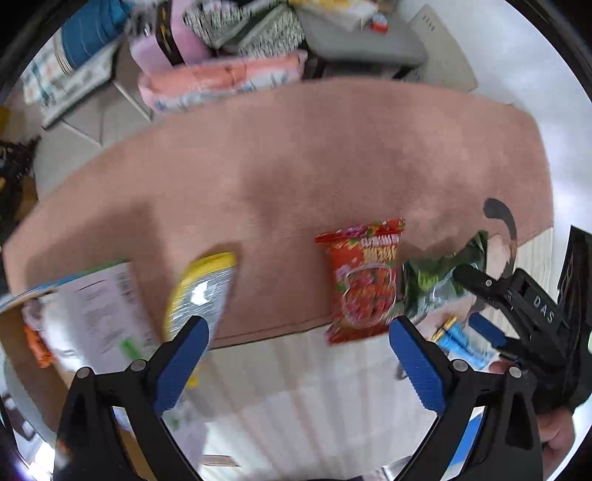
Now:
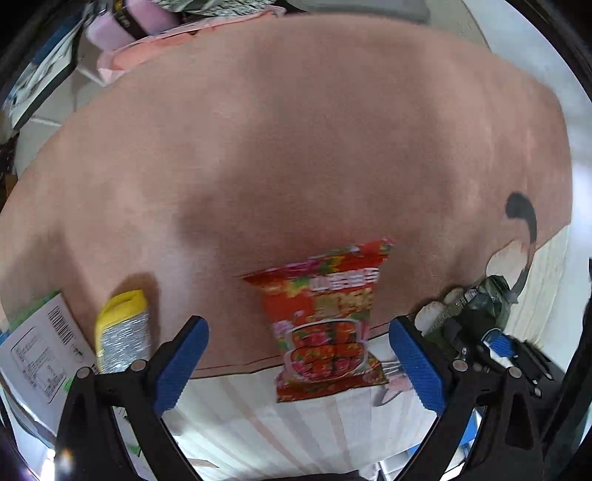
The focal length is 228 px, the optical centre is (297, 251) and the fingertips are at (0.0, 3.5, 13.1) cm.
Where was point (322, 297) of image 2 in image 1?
[368, 249]
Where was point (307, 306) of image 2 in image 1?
[359, 255]
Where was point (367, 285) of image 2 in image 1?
[393, 244]
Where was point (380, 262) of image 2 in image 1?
[399, 233]
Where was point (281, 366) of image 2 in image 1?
[329, 322]
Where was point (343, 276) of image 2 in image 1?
[378, 238]
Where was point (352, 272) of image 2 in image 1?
[383, 236]
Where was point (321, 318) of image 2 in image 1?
[367, 264]
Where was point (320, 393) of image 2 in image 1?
[362, 336]
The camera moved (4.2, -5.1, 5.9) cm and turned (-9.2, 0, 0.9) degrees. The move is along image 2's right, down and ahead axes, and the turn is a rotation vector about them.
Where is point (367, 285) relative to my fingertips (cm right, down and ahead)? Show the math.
Same point in image 1: (393, 244)
Lens distortion: small
Without the rotation = (393, 244) rotated by (9.2, 0, -0.9) degrees = (394, 205)
Disparity in y = 205 − 285 = -80 px
Pixels from centre = 205 − 251 = -46 px
Depth = (focal length × move down − pixels from centre × move ahead) ÷ disparity = (228 × (-5.1) − (-46) × 5.9) ÷ (-80) = (-1162.8 − (-271.4)) ÷ (-80) = -891.4 ÷ (-80) = 11.1 cm
Right of the camera ≈ 3.6 cm
Down from the camera ≈ 1.7 cm
Offset = (right, down, depth) − fingertips = (3.6, 1.7, 11.1) − (0.0, 3.5, 13.1) = (3.6, -1.8, -2.0) cm
Is that point where the fingertips would close? no
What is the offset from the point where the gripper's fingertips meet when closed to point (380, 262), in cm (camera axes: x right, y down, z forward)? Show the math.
Same point in image 1: (399, 233)
Lens distortion: small
Without the rotation = (399, 233) rotated by (9.2, 0, -0.9) degrees = (401, 194)
Disparity in y = 194 − 262 = -68 px
Pixels from centre = 194 − 251 = -57 px
Depth = (focal length × move down − pixels from centre × move ahead) ÷ disparity = (228 × (-5.1) − (-57) × 5.9) ÷ (-68) = (-1162.8 − (-336.3)) ÷ (-68) = -826.5 ÷ (-68) = 12.2 cm
Right of the camera ≈ 4.6 cm
Down from the camera ≈ 0.6 cm
Offset = (right, down, depth) − fingertips = (4.6, 0.6, 12.2) − (0.0, 3.5, 13.1) = (4.6, -2.9, -0.9) cm
Is that point where the fingertips would close? no
